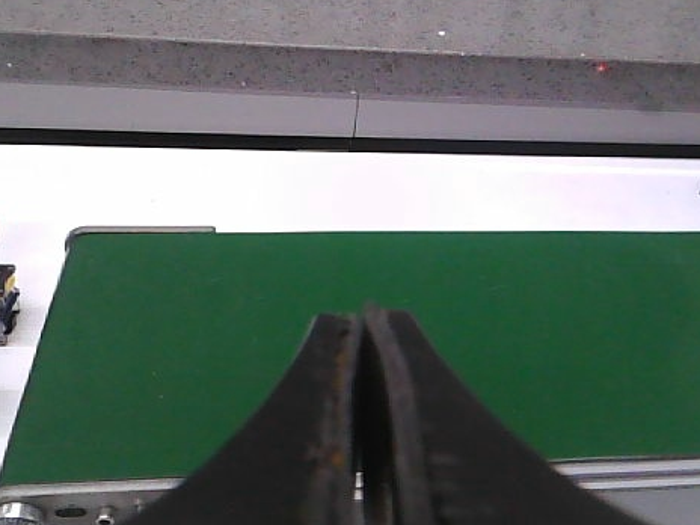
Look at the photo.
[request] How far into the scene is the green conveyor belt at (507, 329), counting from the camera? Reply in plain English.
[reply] Along the camera's viewing axis, the green conveyor belt at (507, 329) is 380 millimetres out.
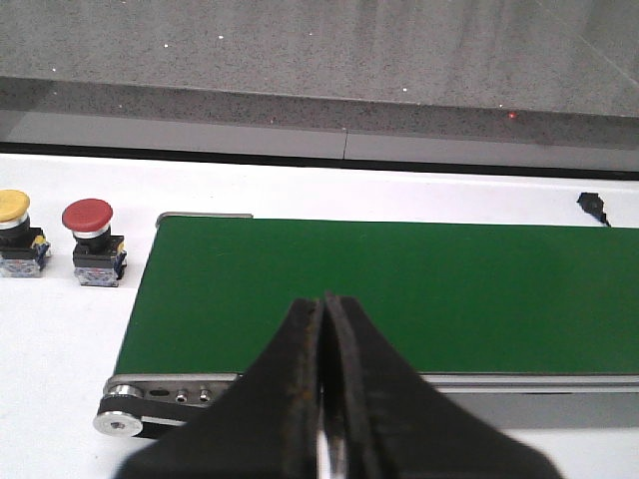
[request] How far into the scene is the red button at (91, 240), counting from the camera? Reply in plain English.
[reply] Along the camera's viewing axis, the red button at (91, 240) is 406 millimetres out.
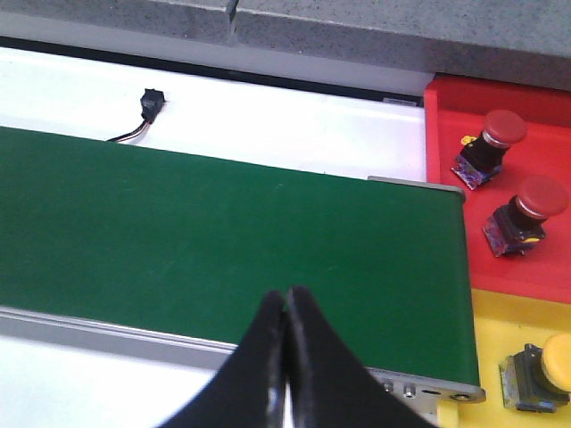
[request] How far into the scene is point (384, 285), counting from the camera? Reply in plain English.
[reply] Along the camera's viewing axis, point (384, 285) is 307 millimetres out.
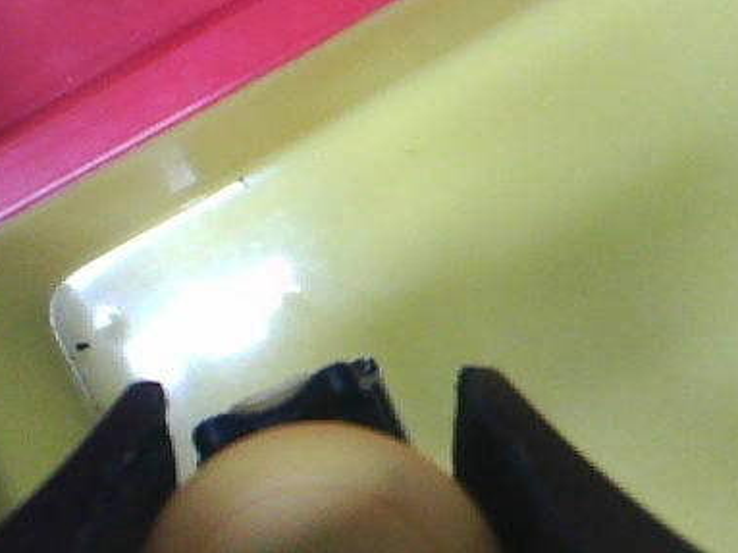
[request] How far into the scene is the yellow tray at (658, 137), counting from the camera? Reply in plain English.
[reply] Along the camera's viewing axis, the yellow tray at (658, 137) is 214 millimetres out.
